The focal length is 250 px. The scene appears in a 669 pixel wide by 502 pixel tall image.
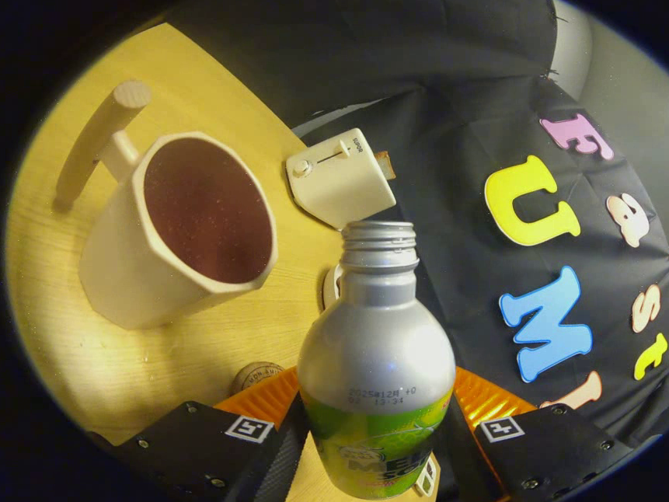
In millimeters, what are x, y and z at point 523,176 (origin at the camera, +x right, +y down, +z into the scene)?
(577, -283, 607)

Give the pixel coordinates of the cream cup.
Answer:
(175,235)

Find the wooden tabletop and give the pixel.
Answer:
(102, 363)

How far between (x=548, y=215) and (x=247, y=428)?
2.796 ft

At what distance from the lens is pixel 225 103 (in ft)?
1.151

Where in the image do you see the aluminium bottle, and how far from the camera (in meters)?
(375, 363), 0.076 meters

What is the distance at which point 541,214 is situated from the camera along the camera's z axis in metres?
0.566

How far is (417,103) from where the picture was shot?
0.789m

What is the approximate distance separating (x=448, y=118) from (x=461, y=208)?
1.392 feet

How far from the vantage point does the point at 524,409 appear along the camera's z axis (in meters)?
0.062

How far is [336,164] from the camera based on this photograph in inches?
15.99

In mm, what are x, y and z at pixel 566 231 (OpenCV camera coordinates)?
(682, -83, 526)

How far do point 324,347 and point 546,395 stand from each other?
0.827m

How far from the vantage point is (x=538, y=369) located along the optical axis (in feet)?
1.526

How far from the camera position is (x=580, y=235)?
1.654 ft

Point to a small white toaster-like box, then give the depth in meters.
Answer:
[341,183], 0.408 meters

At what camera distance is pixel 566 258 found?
51.2cm

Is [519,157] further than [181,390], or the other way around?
[519,157]

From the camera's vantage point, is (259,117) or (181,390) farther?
(259,117)

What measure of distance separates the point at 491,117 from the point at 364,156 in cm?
70.6

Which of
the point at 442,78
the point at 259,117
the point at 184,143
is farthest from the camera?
the point at 442,78
